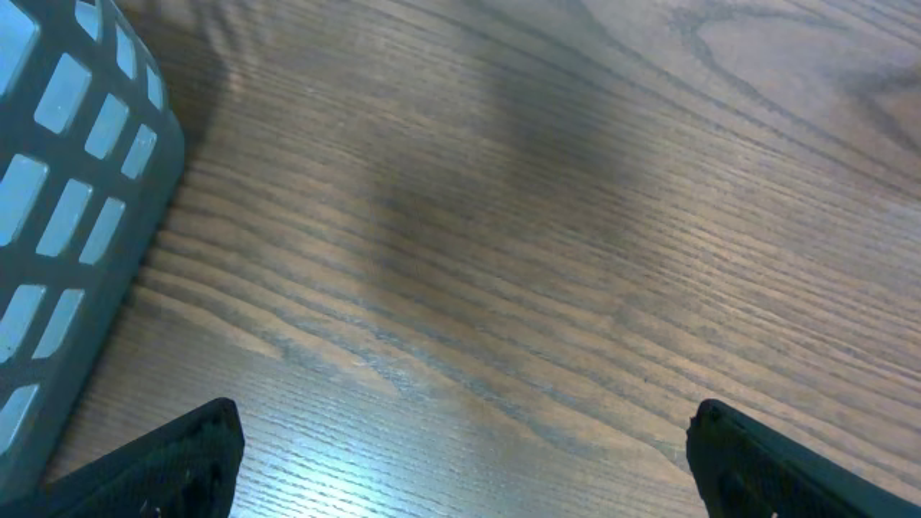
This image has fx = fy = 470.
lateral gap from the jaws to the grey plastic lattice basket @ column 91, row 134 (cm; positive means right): -12.4
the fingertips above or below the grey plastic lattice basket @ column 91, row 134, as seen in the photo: below
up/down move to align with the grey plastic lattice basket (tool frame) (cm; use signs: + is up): 4.2
